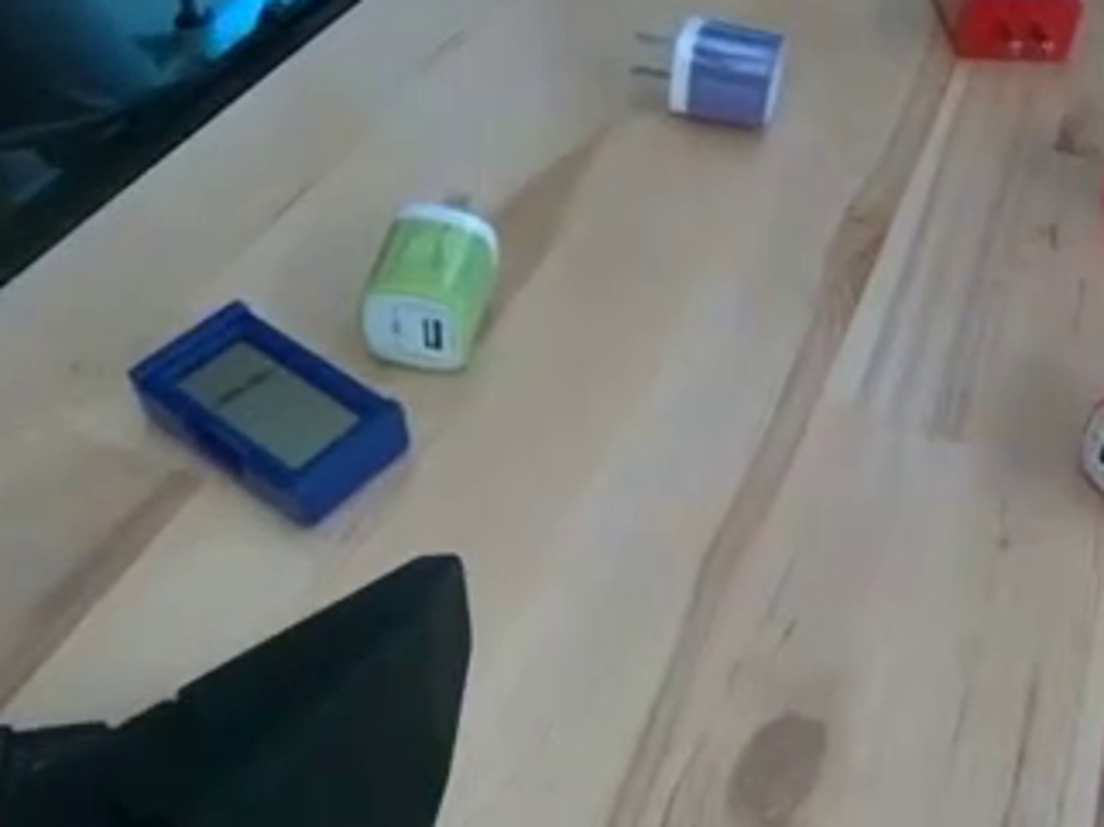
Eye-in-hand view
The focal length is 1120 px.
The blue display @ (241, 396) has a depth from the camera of 0.278 m.
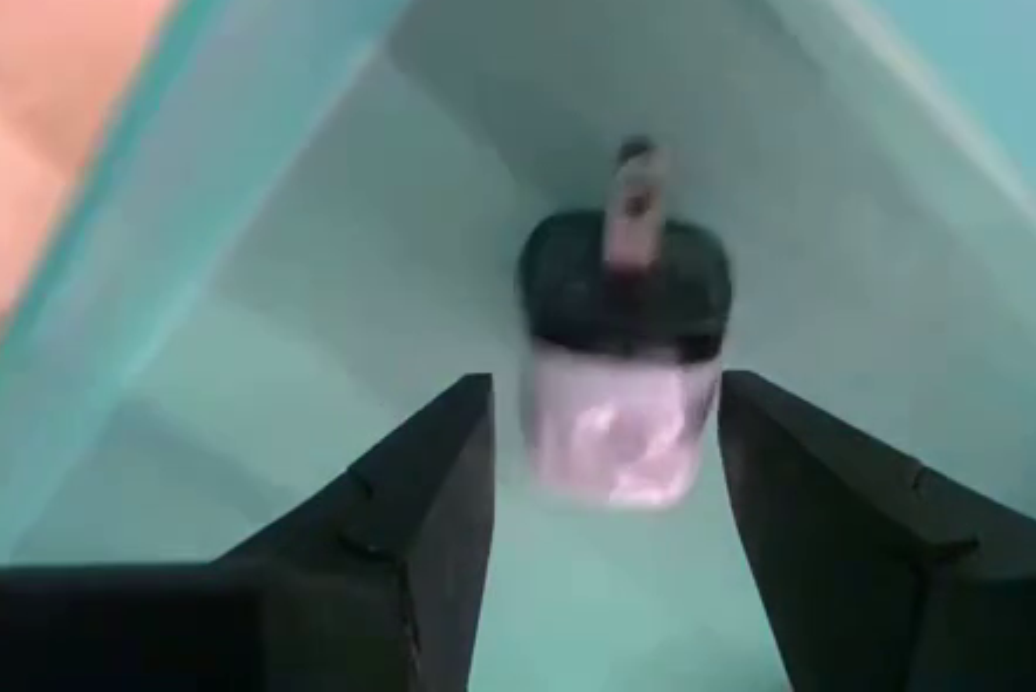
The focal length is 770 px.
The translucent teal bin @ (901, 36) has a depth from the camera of 0.107 m.
